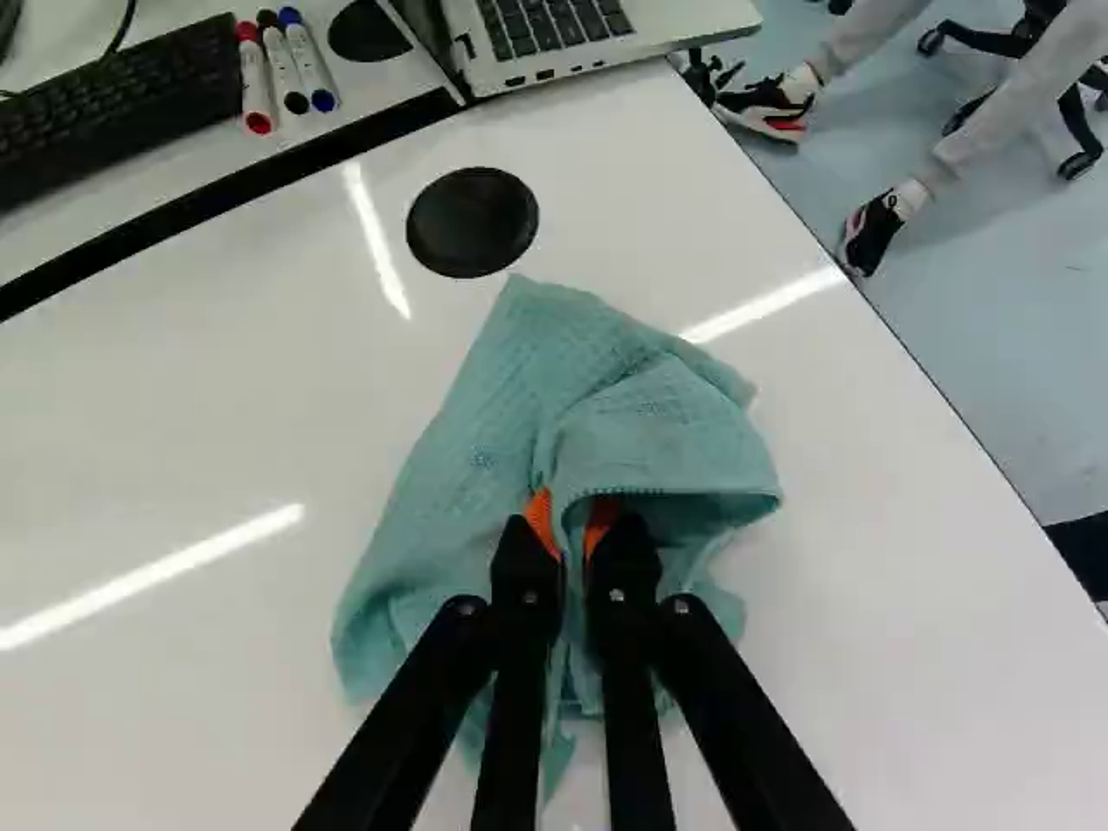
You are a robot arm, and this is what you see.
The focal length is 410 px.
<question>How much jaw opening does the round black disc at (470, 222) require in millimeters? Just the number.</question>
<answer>90</answer>
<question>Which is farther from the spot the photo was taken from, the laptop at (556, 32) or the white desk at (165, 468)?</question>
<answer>laptop</answer>
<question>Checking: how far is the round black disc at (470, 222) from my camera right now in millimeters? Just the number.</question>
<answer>277</answer>
